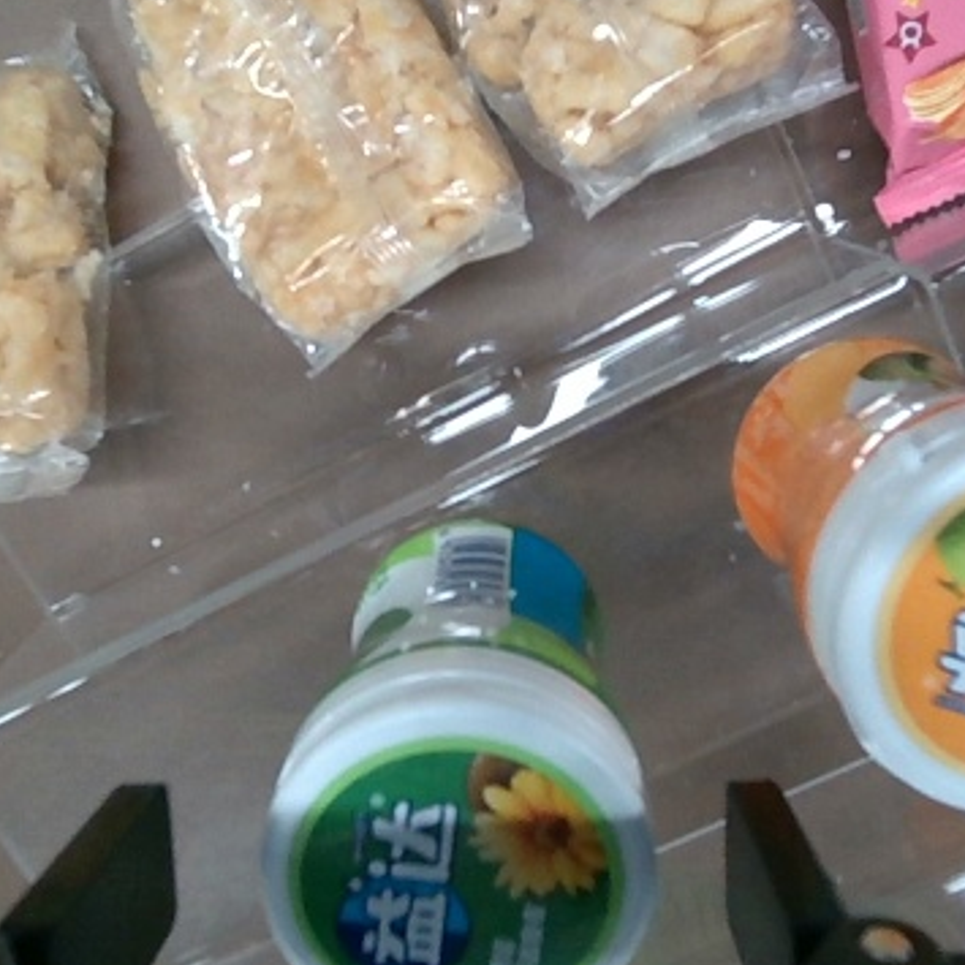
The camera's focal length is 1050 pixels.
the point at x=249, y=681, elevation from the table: 7.5 centimetres
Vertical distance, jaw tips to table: 15.3 centimetres
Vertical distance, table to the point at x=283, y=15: 3.4 centimetres
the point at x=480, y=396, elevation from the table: 0.0 centimetres
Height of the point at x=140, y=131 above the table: 0.0 centimetres
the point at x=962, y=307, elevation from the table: 2.9 centimetres
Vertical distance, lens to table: 29.2 centimetres
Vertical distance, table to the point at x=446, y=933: 16.8 centimetres
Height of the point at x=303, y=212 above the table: 4.3 centimetres
